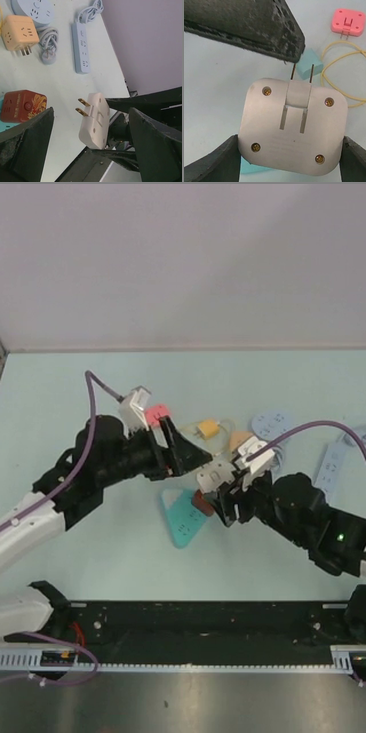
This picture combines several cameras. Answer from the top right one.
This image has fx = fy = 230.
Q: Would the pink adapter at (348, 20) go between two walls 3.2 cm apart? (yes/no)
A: No
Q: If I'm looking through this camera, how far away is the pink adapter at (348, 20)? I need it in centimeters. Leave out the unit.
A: 45.1
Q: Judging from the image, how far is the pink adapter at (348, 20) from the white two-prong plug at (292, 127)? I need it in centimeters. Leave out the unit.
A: 38.7
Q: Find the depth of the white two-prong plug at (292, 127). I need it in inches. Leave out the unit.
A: 5.4
